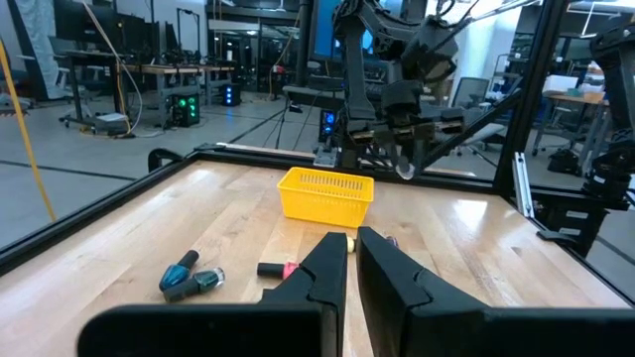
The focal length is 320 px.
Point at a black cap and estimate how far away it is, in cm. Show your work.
Location: (270, 269)
Edges: (257, 269), (282, 271)
Span in pixels = √((282 − 257)² + (271 − 269)²) = 25 px
Physical span ≈ 3.0 cm
Distance from the camera = focal length × physical span ÷ span in pixels = 320 × 3.0 ÷ 25 = 38.4 cm
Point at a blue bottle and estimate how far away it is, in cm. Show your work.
Location: (177, 273)
Edges: (159, 287), (198, 256)
Span in pixels = √((198 − 159)² + (287 − 256)²) = 50 px
Physical span ≈ 5.7 cm
Distance from the camera = focal length × physical span ÷ span in pixels = 320 × 5.7 ÷ 50 = 36.5 cm
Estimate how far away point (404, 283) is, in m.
0.067
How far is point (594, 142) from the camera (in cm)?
362.3
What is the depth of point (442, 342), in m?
0.047
